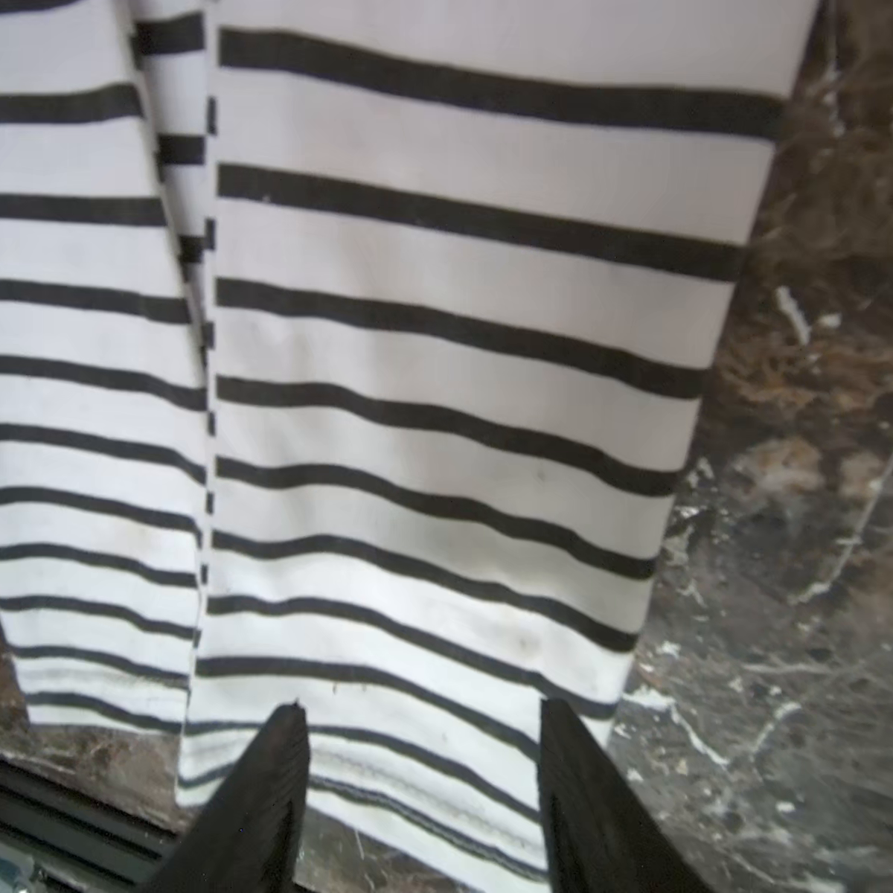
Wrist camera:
[request] From the hand camera, give the striped cloth at (461, 187)'s vertical offset from the gripper centerline. Roughly is fine. Spell it out.
[reply] nine centimetres up
[request] Teleop check — nudging the hand 8 centimetres forward, would it still be short of the striped cloth at (461, 187)? Write 1 for yes and 0 for no.
[reply] 0
